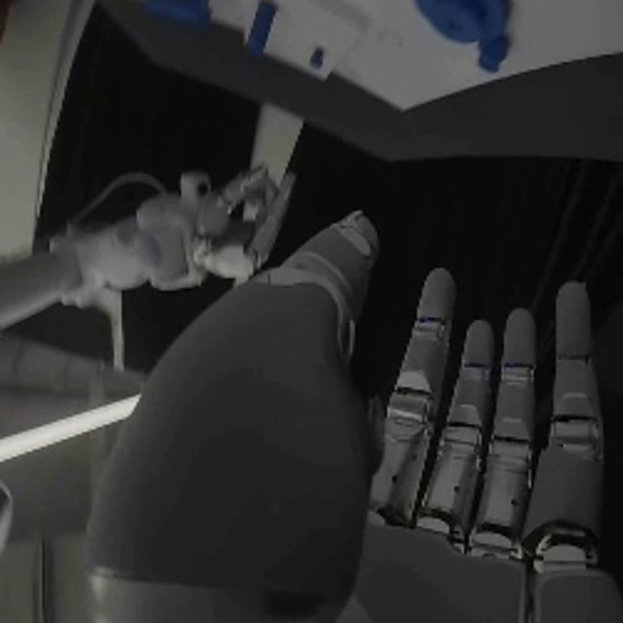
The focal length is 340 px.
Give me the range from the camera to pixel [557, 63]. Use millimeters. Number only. 163
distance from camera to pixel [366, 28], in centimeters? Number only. 23.9
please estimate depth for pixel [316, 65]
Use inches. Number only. 12.0
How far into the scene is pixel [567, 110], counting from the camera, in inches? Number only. 8.0
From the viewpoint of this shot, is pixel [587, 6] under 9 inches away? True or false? True
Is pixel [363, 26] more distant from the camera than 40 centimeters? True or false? False
